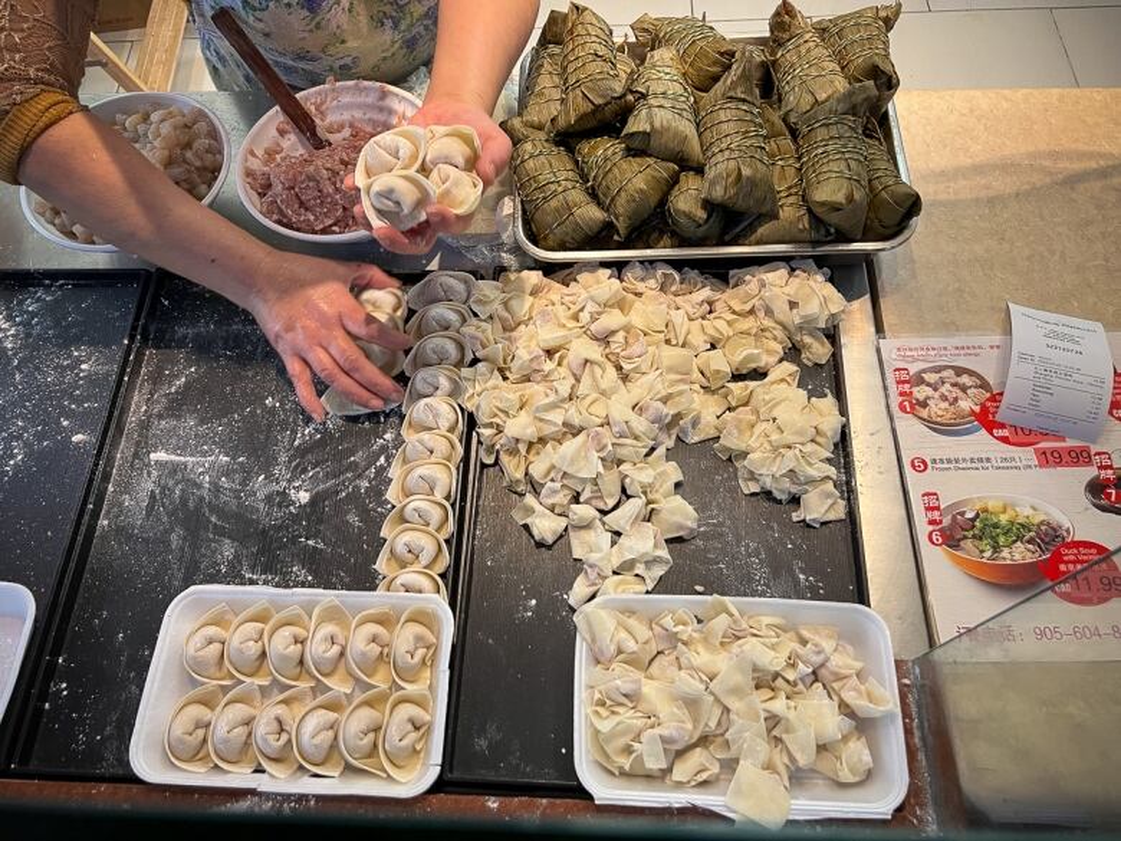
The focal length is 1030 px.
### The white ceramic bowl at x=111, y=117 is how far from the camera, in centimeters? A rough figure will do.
That's 88 centimeters.

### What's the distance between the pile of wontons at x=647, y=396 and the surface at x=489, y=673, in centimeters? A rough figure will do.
~24 centimeters

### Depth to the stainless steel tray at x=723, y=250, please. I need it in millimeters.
Depth: 823 millimeters.

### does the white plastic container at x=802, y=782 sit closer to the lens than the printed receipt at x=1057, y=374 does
Yes

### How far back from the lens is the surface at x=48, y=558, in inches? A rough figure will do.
I'd estimate 31 inches.

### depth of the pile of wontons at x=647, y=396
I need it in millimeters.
About 797 millimeters.

